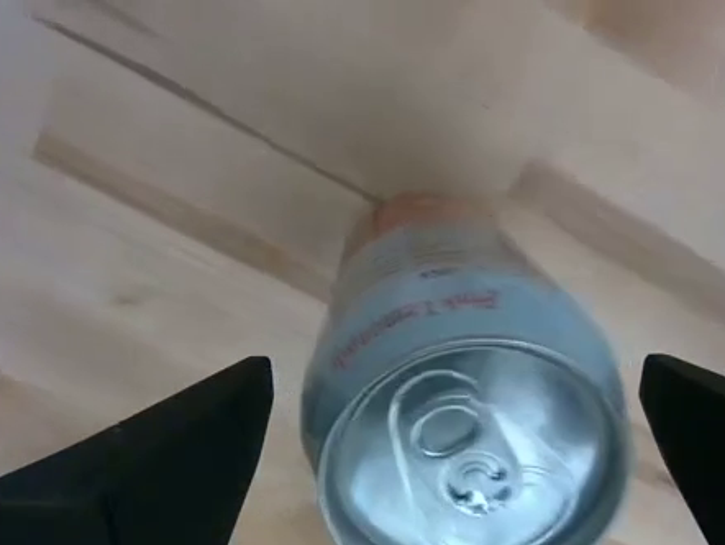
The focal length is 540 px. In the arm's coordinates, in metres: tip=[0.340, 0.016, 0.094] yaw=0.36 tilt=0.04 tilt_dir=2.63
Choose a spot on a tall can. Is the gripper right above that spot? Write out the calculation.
Tall can: pixel (466, 440)
Going straight down, the gripper lands at: (470, 383)
Error right in the image ≈ -0.002 m
Error up in the image ≈ -0.002 m
Image right, in the arm's axes = (cos(yaw), sin(yaw)) = (cos(0.36), sin(0.36)) = (0.936, 0.352)
Image up, in the arm's axes = (-sin(yaw), cos(yaw)) = (-0.352, 0.936)
Move = error right * image right + error up * image up = -0.002 * (0.936, 0.352) + (-0.002) * (-0.352, 0.936) = (-0.001, -0.003) m
New position = tip + move = (0.340, 0.016) + (-0.001, -0.003) = (0.339, 0.013) m
Distance to move = sqrt((-0.001)^2 + (-0.003)^2) = 0.003 m
Lined up (within 0.02 m)? 0.003 < 0.02, so yes
